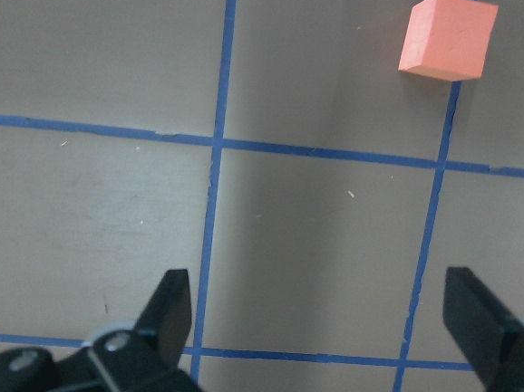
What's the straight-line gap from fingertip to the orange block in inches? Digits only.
12.0
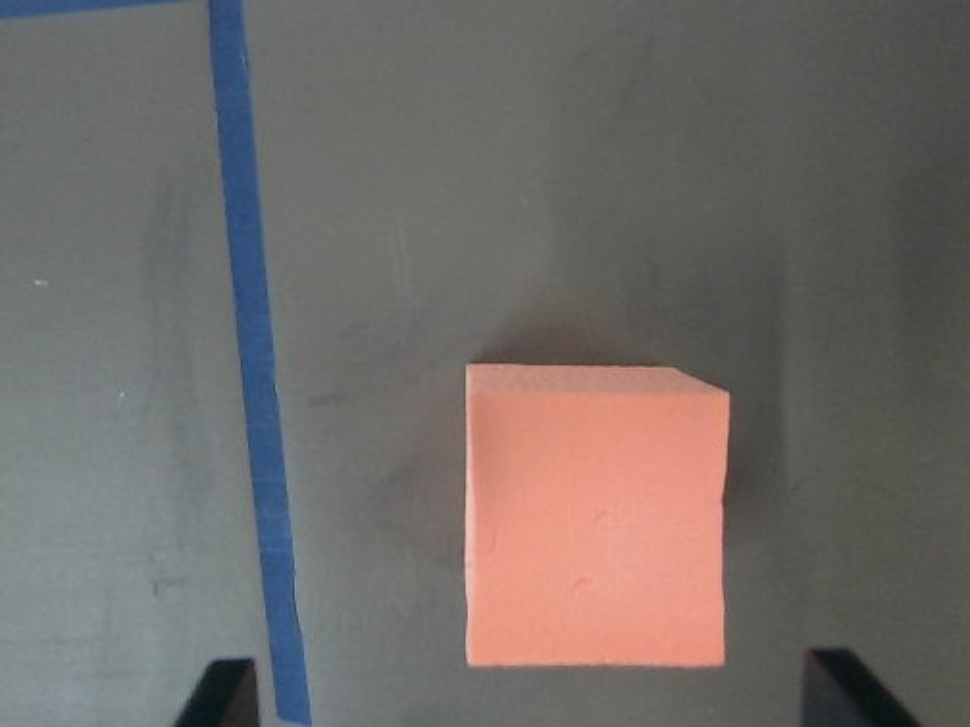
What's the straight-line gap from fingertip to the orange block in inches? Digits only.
1.8
